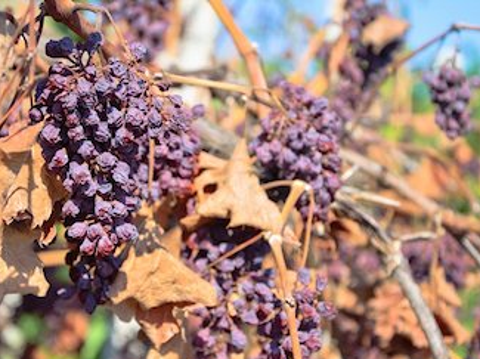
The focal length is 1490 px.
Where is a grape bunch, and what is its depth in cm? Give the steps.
Position in the image: (110, 151)
Edge pixels: (101, 36), (104, 302)
Span in pixels = √((104 − 101)² + (302 − 36)²) = 266 px
True span ≈ 17.7 cm
Depth = focal length × true span / span in pixels = 1490 × 17.7 / 266 = 99.1 cm
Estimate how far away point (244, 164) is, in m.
1.214
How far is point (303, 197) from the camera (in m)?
1.228
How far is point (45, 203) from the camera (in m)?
1.014
